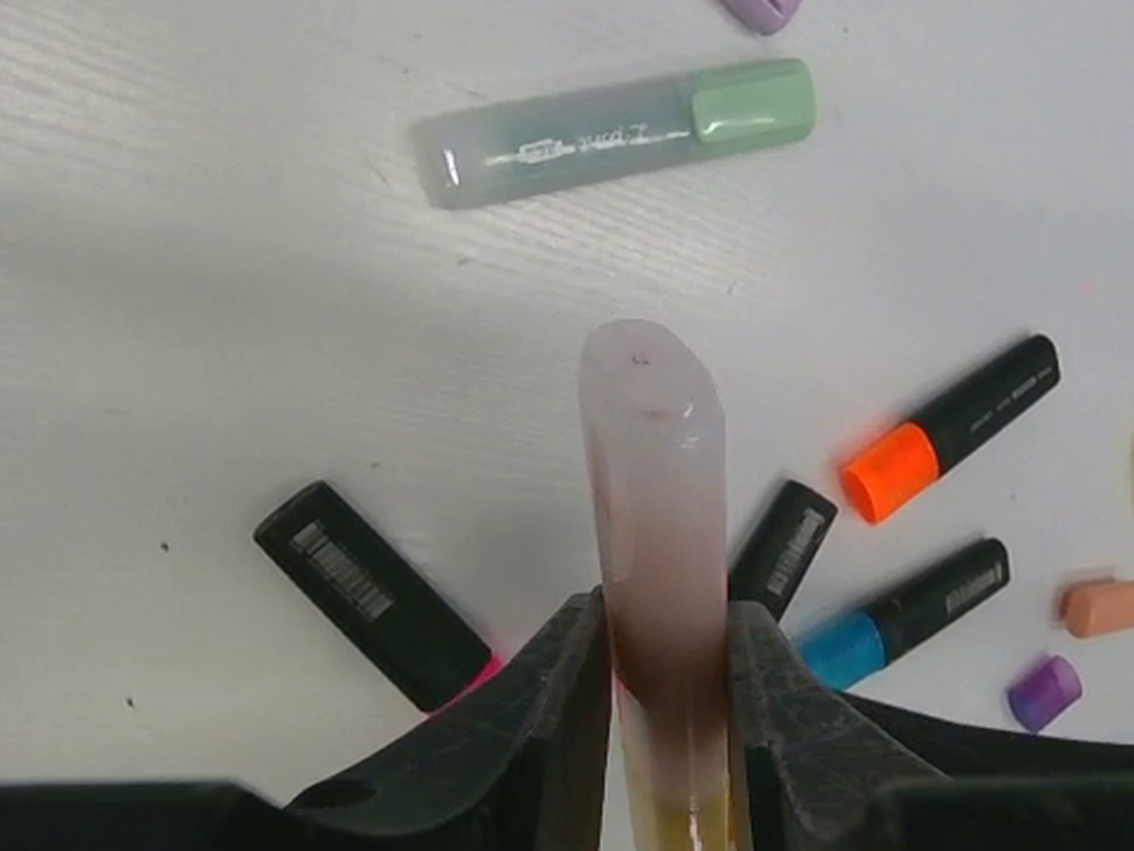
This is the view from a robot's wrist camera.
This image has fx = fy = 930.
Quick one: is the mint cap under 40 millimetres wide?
Yes

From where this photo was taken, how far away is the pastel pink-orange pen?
121 millimetres

